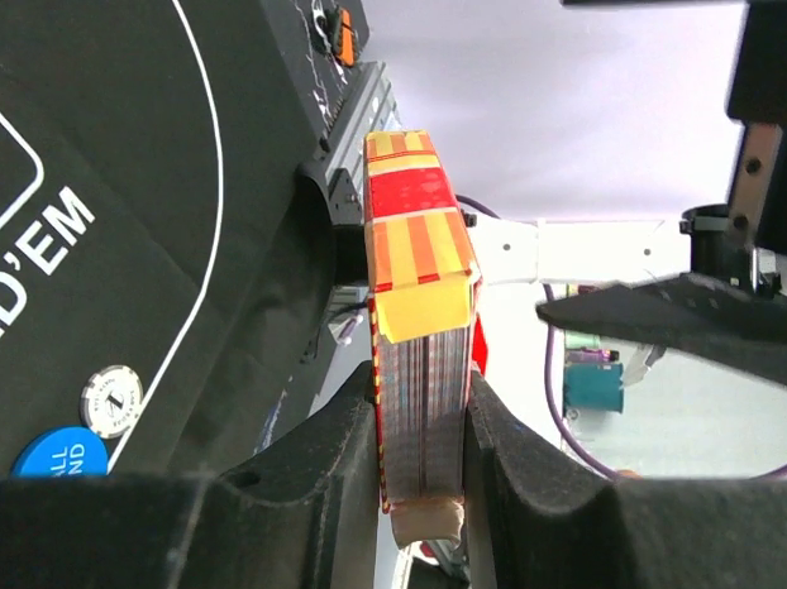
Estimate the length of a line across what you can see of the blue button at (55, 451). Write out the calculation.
Physical span ≈ 4.1 cm
Edge pixels: (24, 451), (106, 451)
Apparent span = 106 - 24 = 82 px
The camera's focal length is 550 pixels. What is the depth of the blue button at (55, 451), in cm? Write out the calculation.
Distance = focal length × physical span / apparent span = 550 × 4.1 / 82 = 27.5 cm
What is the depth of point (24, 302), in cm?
25.1
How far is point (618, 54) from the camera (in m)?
0.63
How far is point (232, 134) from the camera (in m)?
0.40
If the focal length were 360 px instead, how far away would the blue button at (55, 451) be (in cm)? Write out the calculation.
Distance = focal length × physical span / apparent span = 360 × 4.1 / 82 = 18.0 cm
